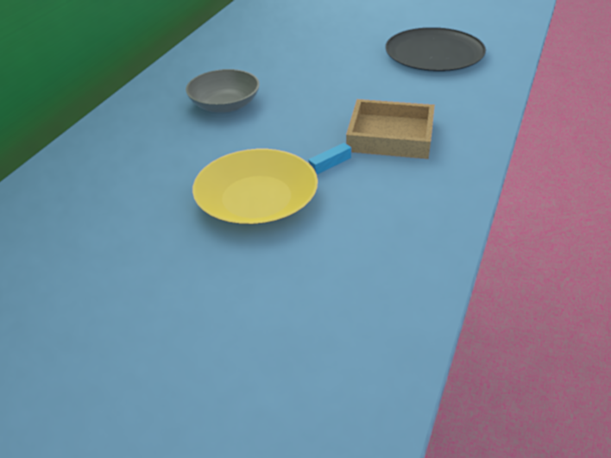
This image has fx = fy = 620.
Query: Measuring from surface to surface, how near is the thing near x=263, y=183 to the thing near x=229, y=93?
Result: 4.8 in
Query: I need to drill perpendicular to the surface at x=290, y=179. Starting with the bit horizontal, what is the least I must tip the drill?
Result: 62 deg
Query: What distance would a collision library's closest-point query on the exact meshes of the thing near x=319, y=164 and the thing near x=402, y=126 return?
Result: 0.2 in
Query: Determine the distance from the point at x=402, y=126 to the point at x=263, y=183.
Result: 9.1 in
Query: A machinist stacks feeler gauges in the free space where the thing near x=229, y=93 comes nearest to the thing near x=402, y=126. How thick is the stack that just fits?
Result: 6.0 in
